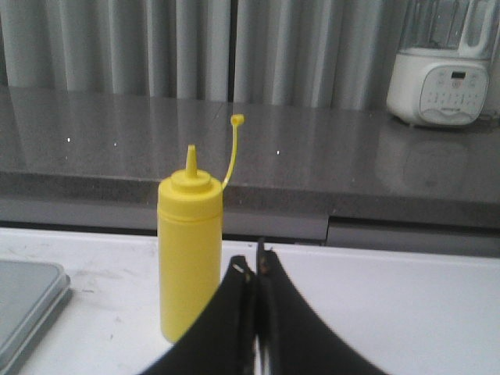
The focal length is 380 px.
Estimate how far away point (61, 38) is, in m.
1.083
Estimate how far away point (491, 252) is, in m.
0.587
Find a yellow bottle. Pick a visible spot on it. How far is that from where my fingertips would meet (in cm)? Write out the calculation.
Where the fingertips would meet: pixel (257, 284), depth ≈ 11.7 cm
Yellow bottle: pixel (190, 195), depth ≈ 34.6 cm
Forward = object depth - fingertip depth = 34.6 - 11.7 = 22.9 cm
Right of the fingertips ≈ -5.5 cm
Down from the fingertips ≈ -1.6 cm
Straight-line distance = √(forward² + right² + down²) = √(22.9² + (-5.5)² + (-1.6)²) = 23.6 cm
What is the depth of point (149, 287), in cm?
47.6
